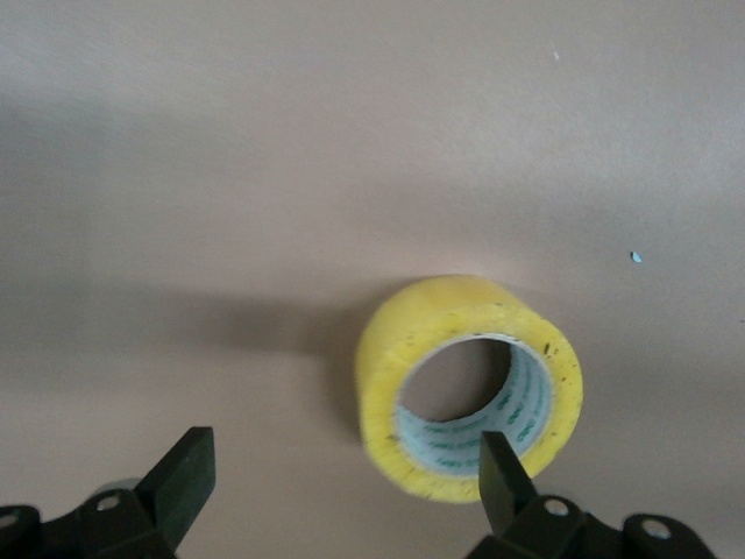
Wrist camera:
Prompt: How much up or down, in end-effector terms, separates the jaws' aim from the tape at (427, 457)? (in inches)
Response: Go 1.2 inches down.

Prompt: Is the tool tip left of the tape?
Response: yes

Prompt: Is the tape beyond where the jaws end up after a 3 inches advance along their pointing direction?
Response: no

